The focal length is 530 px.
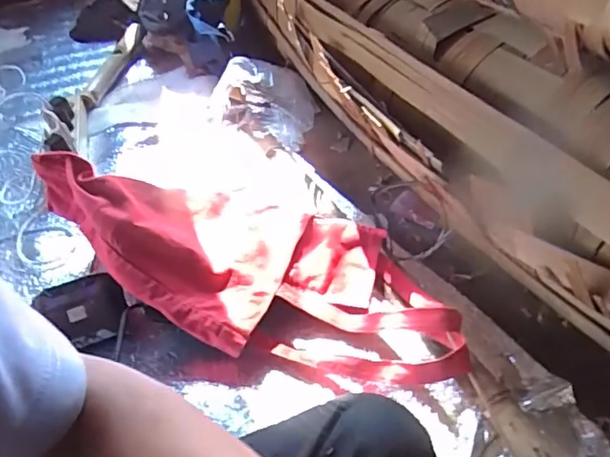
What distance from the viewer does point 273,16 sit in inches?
41.51

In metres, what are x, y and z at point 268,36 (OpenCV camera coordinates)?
(-0.077, -0.401, 1.079)

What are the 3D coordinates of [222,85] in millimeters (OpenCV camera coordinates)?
(-163, -285, 1031)

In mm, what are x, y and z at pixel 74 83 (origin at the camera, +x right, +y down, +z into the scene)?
(-531, -334, 1183)

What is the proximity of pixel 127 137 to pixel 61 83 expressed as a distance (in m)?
0.368

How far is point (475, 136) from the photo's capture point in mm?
711

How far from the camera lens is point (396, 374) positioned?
0.576 m

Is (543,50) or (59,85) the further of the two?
(59,85)

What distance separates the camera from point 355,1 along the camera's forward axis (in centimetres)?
91.0

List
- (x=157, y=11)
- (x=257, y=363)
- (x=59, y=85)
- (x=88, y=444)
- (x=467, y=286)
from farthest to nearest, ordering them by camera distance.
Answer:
(x=157, y=11)
(x=59, y=85)
(x=467, y=286)
(x=257, y=363)
(x=88, y=444)

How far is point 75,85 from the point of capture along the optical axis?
1172mm

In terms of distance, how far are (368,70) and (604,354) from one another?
49.6cm

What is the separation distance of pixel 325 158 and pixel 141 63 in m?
0.570

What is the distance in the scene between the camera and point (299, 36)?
90.2 cm

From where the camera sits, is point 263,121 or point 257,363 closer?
point 257,363

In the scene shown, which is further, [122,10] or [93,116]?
[122,10]

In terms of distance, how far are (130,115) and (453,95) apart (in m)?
0.691

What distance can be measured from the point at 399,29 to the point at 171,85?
20.18 inches

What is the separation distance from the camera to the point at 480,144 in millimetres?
712

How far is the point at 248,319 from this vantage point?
631 millimetres

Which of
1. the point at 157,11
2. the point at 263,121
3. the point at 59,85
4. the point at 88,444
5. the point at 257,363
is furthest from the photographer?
the point at 157,11

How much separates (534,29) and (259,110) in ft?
1.655

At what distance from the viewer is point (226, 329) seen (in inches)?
24.17
